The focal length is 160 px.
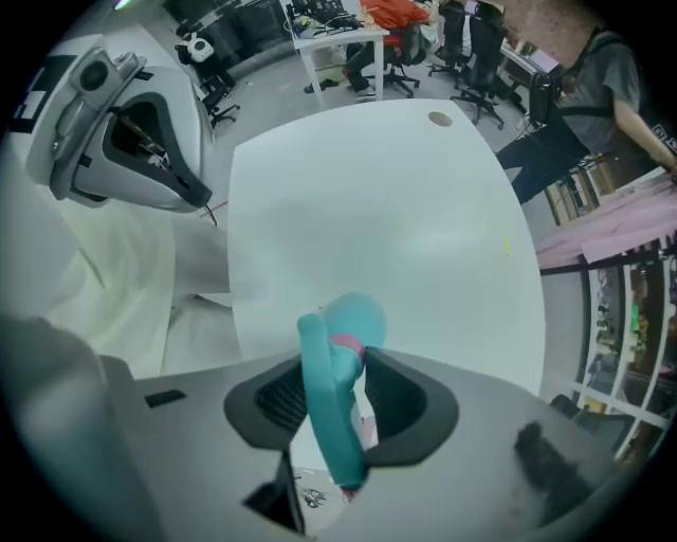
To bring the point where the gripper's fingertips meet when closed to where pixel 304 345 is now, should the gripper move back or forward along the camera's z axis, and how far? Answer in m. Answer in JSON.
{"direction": "back", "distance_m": 0.028}

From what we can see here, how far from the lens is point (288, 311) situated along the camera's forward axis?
0.814ft

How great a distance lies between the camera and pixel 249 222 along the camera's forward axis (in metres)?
0.274

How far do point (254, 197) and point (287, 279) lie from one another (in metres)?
0.185

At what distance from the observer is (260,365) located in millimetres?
71

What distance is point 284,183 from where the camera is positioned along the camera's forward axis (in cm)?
27.1

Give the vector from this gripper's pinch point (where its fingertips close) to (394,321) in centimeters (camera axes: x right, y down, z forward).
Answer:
(8.4, 2.2, 12.2)

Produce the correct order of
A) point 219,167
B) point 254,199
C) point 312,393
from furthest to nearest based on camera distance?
point 219,167 > point 254,199 > point 312,393

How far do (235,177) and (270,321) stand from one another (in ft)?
1.081

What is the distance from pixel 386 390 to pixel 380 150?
0.346 m

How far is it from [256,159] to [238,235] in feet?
0.602

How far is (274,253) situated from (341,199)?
146mm

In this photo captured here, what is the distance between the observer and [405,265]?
23.4cm

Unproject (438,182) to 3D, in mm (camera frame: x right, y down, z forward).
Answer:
(166, -156, 233)

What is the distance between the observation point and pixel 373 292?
236 mm

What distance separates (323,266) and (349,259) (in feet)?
0.139

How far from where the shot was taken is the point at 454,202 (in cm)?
22.7

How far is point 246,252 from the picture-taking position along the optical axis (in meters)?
0.268

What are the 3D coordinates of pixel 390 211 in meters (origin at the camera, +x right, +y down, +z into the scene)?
(0.077, -0.098, 0.242)

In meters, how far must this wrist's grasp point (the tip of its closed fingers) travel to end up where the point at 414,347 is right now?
0.174

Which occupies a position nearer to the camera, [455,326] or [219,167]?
[455,326]

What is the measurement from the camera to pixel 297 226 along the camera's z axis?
260 mm

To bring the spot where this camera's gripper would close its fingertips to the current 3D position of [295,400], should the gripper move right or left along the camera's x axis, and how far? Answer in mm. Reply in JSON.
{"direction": "left", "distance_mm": 21}

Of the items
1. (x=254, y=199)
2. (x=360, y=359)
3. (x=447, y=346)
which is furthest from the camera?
(x=254, y=199)

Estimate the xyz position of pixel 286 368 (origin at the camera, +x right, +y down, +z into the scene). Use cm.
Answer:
(-3.0, 5.0, 7.3)

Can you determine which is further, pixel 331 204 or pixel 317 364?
pixel 331 204
